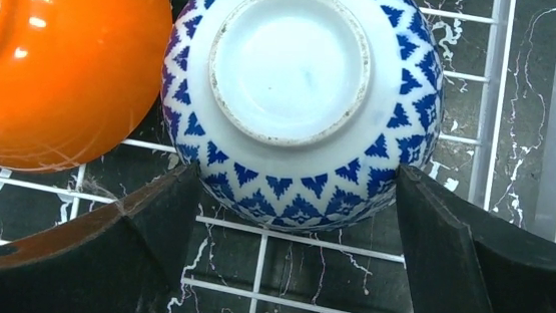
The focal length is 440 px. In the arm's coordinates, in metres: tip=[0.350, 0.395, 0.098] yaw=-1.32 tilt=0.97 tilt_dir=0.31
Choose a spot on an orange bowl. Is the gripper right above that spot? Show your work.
Orange bowl: at (31, 9)
Going straight down, the gripper lands at: (294, 175)
Gap right in the picture ≈ -0.081 m
Gap up in the picture ≈ 0.053 m
Picture right, in the arm's axes = (cos(yaw), sin(yaw)) = (cos(-1.32), sin(-1.32)) = (0.248, -0.969)
Picture up, in the arm's axes = (-sin(yaw), cos(yaw)) = (0.969, 0.248)
Move = gap right * picture right + gap up * picture up = -0.081 * (0.248, -0.969) + 0.053 * (0.969, 0.248) = (0.031, 0.092) m
Goal = tip + move = (0.350, 0.395) + (0.031, 0.092) = (0.381, 0.487) m
Length of the move = sqrt(0.031^2 + 0.092^2) = 0.097 m
Lined up (within 0.02 m)? 0.097 >= 0.02, so no
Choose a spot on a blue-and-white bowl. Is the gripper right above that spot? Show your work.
Blue-and-white bowl: at (303, 73)
Going straight down, the gripper lands at: (294, 175)
Gap right in the picture ≈ 0.006 m
Gap up in the picture ≈ 0.031 m
Picture right, in the arm's axes = (cos(yaw), sin(yaw)) = (cos(-1.32), sin(-1.32)) = (0.248, -0.969)
Picture up, in the arm's axes = (-sin(yaw), cos(yaw)) = (0.969, 0.248)
Move = gap right * picture right + gap up * picture up = 0.006 * (0.248, -0.969) + 0.031 * (0.969, 0.248) = (0.032, 0.002) m
Goal = tip + move = (0.350, 0.395) + (0.032, 0.002) = (0.382, 0.397) m
Length of the move = sqrt(0.032^2 + 0.002^2) = 0.032 m
Lined up (within 0.02 m)? 0.032 >= 0.02, so no
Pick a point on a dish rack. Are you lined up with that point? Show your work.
Dish rack: at (270, 312)
Going straight down, the gripper lands at: (294, 175)
Gap right in the picture ≈ -0.023 m
Gap up in the picture ≈ -0.073 m
Picture right, in the arm's axes = (cos(yaw), sin(yaw)) = (cos(-1.32), sin(-1.32)) = (0.248, -0.969)
Picture up, in the arm's axes = (-sin(yaw), cos(yaw)) = (0.969, 0.248)
Move = gap right * picture right + gap up * picture up = -0.023 * (0.248, -0.969) + (-0.073) * (0.969, 0.248) = (-0.076, 0.004) m
Goal = tip + move = (0.350, 0.395) + (-0.076, 0.004) = (0.274, 0.399) m
Length of the move = sqrt((-0.076)^2 + 0.004^2) = 0.076 m
Lined up (within 0.02 m)? 0.076 >= 0.02, so no
